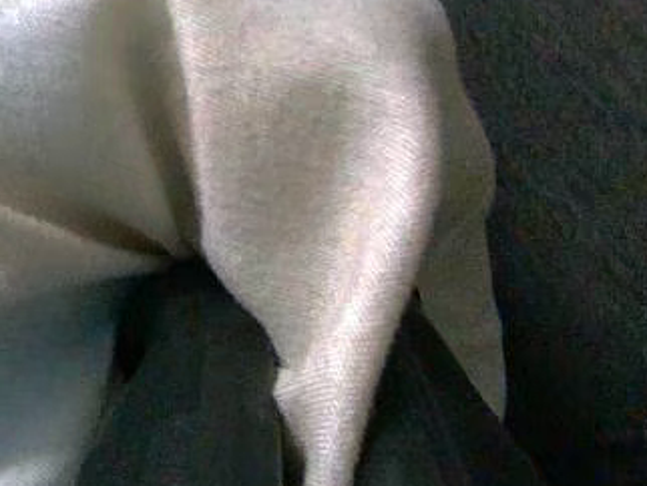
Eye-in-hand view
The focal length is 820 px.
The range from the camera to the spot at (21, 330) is 7 centimetres.
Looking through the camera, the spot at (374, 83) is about 7 centimetres away.
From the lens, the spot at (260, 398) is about 6 centimetres away.
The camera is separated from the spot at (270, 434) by 6 centimetres.
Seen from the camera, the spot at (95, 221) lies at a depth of 8 centimetres.
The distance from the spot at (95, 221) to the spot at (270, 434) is 3 centimetres.
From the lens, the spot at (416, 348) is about 7 centimetres away.
